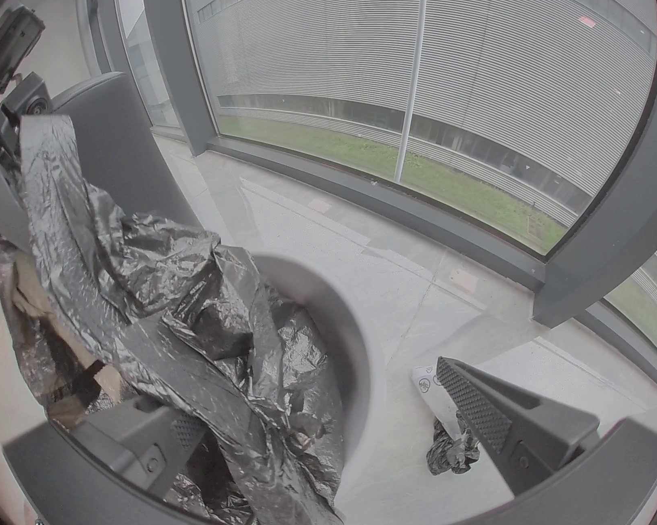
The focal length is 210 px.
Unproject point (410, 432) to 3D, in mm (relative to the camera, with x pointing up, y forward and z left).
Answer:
(-284, 277, -134)

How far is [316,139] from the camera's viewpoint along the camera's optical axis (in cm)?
59.0

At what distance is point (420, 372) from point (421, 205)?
39.6 cm

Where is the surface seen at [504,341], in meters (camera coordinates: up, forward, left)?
(-0.168, 0.338, -0.365)

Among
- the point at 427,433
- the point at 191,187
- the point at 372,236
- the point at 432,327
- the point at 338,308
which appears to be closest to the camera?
the point at 338,308

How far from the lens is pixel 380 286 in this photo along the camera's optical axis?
0.434 metres

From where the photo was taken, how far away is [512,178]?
333mm

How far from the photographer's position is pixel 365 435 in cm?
11.4

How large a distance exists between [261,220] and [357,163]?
0.318m

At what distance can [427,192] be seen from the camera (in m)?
0.499

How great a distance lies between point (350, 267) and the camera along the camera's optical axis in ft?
1.514

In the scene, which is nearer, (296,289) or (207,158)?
(296,289)

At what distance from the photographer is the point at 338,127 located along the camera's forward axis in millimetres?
516

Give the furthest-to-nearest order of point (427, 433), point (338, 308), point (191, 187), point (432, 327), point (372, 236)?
point (191, 187) → point (372, 236) → point (432, 327) → point (427, 433) → point (338, 308)

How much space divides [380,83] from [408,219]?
13.12 inches

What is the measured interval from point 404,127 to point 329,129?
225 millimetres

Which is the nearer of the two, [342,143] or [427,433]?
[427,433]

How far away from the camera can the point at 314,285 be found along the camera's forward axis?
0.608ft

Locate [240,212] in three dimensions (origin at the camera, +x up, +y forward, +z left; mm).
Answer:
(144, 579, 260)

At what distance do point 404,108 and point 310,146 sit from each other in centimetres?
33.1

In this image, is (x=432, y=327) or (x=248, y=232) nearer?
(x=432, y=327)

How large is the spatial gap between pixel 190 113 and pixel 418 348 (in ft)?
3.995

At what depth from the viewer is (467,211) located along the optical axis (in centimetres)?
45.7
